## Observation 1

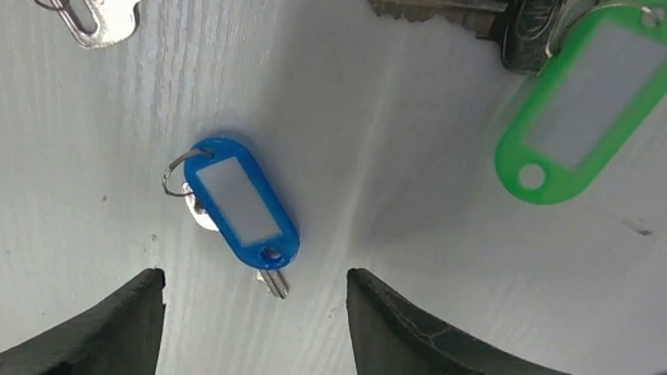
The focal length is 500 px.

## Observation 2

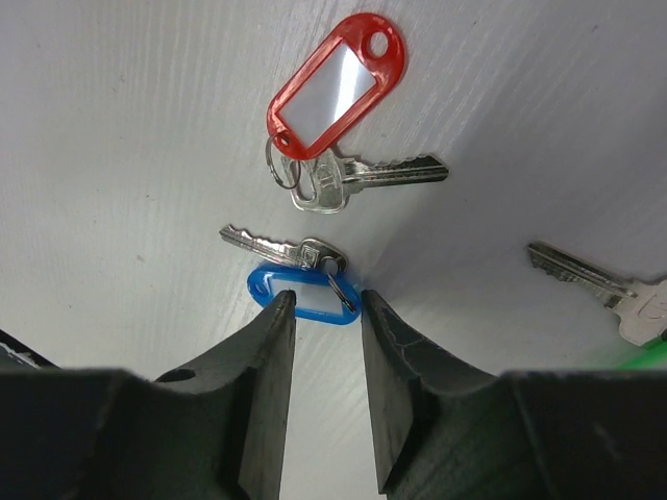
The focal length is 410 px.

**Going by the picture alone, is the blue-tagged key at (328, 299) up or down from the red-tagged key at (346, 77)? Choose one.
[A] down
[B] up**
[A] down

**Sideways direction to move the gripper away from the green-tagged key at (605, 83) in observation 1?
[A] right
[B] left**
[B] left

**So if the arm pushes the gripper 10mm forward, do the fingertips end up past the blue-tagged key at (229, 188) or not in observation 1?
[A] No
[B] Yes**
[A] No

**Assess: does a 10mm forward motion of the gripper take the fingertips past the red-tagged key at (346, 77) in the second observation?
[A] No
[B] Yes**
[A] No

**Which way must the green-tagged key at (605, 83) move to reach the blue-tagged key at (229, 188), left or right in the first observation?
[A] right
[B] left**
[B] left

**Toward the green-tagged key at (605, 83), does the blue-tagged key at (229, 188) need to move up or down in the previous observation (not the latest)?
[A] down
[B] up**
[B] up

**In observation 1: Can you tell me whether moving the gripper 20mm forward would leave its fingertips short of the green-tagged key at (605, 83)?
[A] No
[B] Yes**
[A] No

